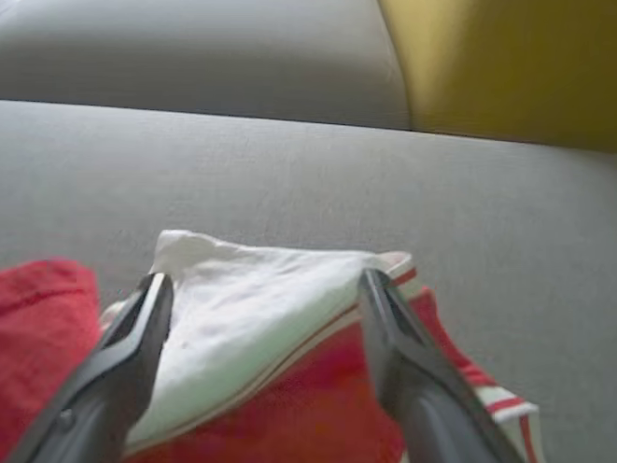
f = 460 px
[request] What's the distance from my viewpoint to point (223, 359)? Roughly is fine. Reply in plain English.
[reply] The z-distance from the camera to point (223, 359) is 15 centimeters.
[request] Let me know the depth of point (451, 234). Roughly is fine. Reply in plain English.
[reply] Looking through the camera, point (451, 234) is about 29 centimeters away.
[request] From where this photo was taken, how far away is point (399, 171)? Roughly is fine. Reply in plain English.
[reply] The estimated depth of point (399, 171) from the camera is 33 centimeters.
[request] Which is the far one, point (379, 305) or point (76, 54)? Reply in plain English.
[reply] Of point (379, 305) and point (76, 54), the more distant from the viewpoint is point (76, 54).
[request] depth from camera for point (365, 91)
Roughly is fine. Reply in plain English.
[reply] From the lens, point (365, 91) is about 54 centimeters away.
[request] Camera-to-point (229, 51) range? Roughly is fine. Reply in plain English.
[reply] Point (229, 51) is at a depth of 52 centimeters.
